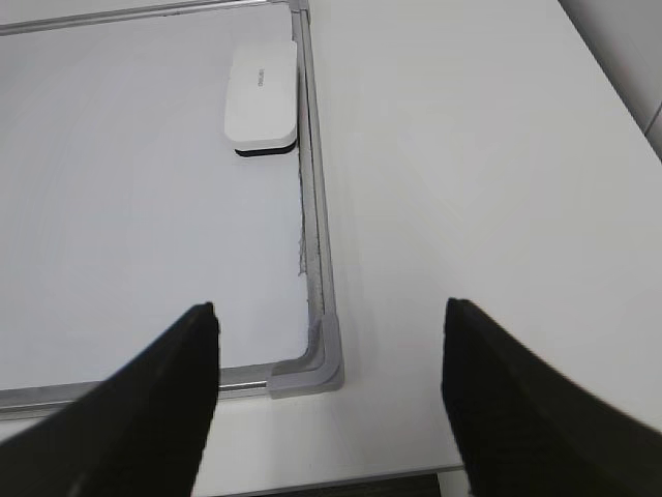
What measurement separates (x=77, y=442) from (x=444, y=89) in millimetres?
464

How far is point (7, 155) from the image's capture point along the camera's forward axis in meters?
0.46

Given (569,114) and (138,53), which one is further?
(138,53)

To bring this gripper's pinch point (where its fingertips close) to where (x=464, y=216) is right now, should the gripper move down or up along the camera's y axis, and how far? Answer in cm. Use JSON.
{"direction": "up", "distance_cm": 3.5}

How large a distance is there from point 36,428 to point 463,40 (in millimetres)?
530

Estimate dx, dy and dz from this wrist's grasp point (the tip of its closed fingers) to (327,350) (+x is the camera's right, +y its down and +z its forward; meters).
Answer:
(-0.003, 0.051, 0.202)

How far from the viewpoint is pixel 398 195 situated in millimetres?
410

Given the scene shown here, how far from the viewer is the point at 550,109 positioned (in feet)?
1.49

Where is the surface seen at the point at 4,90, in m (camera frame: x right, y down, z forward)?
(-0.331, -0.140, 0.515)

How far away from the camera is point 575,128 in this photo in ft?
1.44

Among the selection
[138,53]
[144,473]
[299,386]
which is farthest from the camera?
[138,53]

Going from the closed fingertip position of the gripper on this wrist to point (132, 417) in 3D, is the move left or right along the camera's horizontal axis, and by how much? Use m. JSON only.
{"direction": "left", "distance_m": 0.027}

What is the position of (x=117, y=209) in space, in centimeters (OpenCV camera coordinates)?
(-17.5, -1.6, 41.4)

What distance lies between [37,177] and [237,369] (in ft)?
0.86

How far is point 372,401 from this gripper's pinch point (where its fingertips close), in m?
0.21

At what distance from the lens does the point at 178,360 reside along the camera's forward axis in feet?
0.30

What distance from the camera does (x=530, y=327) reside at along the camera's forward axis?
13.27 inches

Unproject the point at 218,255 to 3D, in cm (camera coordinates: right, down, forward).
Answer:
(-8.6, 1.9, 38.1)

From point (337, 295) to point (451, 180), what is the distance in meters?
0.14

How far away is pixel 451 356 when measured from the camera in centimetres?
11.4

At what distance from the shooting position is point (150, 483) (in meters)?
0.08

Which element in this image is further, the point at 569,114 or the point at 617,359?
the point at 569,114

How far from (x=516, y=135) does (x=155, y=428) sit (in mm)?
420

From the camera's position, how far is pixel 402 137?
0.45 meters

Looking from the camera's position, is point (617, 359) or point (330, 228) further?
point (330, 228)

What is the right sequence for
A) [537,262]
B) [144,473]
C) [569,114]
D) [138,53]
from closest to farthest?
[144,473]
[537,262]
[569,114]
[138,53]
